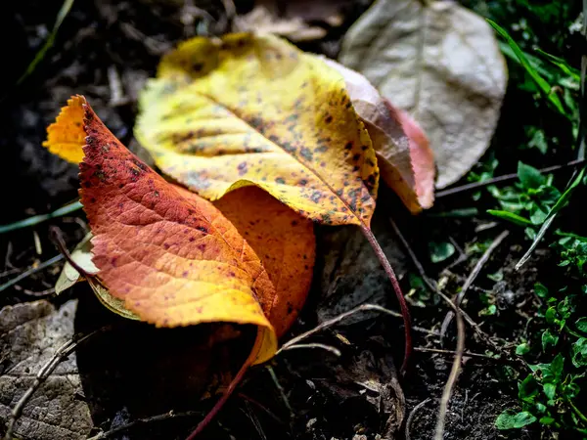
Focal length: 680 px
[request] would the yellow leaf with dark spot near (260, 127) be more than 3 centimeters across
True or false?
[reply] true
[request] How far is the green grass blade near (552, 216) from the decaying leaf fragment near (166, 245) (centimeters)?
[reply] 8.8 centimeters
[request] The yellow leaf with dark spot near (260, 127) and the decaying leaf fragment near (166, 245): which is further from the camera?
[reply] the yellow leaf with dark spot
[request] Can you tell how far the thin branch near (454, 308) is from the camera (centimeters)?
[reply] 15.1 centimeters
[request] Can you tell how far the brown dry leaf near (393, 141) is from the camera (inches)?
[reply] 6.1 inches
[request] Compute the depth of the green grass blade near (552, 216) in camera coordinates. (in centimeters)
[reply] 15.6 centimeters
